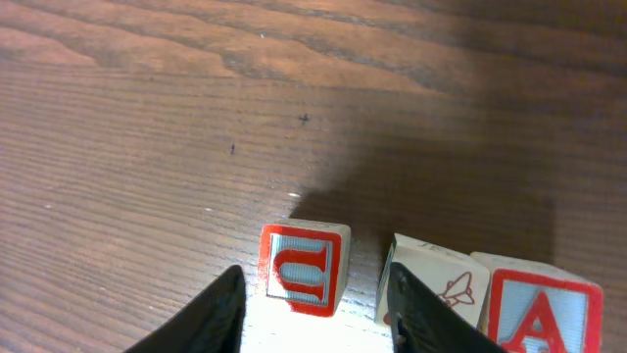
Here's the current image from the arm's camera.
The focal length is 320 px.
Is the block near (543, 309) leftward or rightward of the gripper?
right

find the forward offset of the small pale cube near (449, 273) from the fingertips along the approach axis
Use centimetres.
about 0.8 cm

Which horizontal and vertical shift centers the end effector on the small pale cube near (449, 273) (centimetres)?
4.5 cm right / 0.0 cm up

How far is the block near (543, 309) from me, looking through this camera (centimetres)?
about 9.5 cm

